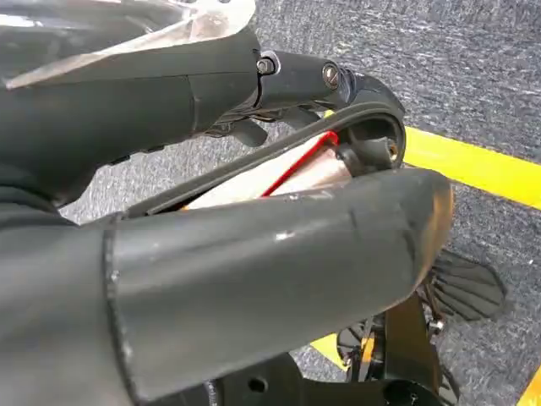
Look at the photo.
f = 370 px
1. What's the distance to pixel (390, 363) from the camera position? (Unit: cm) Roughly is fine.
30
2. What's the distance to pixel (481, 278) from the camera position? (Unit: cm) Roughly is fine.
55
3. What's the distance to pixel (506, 117) from the camera position? (Unit: cm) Roughly is fine.
52
